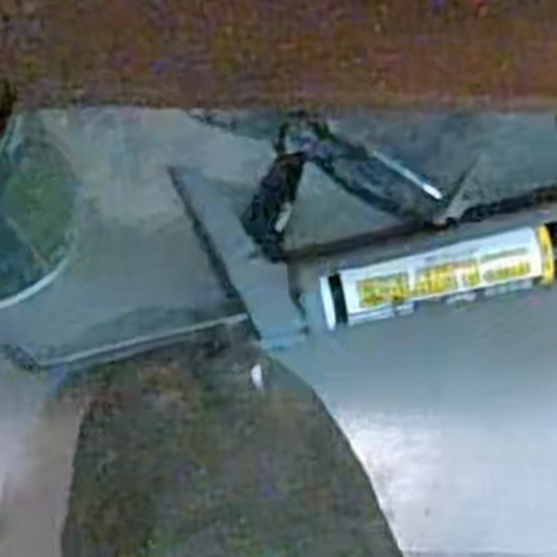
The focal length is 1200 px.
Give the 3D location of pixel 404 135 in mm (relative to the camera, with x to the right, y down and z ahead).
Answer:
(88, -100, 845)

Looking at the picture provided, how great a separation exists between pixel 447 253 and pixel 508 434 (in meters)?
0.14

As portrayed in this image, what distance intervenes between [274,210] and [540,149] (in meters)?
0.20

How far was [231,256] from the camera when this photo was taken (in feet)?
2.71

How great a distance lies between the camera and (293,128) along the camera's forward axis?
0.86m

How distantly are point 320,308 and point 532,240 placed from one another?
0.15 m

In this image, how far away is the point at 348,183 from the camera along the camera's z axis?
2.769 feet

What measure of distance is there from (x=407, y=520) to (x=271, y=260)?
205 millimetres

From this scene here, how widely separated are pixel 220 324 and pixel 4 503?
7.63 inches

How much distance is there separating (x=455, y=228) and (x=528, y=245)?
0.05 m

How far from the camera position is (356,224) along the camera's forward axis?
83.0 centimetres

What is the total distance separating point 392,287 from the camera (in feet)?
2.63

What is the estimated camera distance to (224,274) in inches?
32.55

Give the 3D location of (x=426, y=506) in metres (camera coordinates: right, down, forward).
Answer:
(0.104, 0.160, 0.828)

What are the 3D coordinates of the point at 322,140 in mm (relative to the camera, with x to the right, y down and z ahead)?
(32, -98, 856)

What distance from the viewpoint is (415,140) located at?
842 mm

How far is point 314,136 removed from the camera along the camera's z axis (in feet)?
2.81

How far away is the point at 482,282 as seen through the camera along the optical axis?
0.81 metres
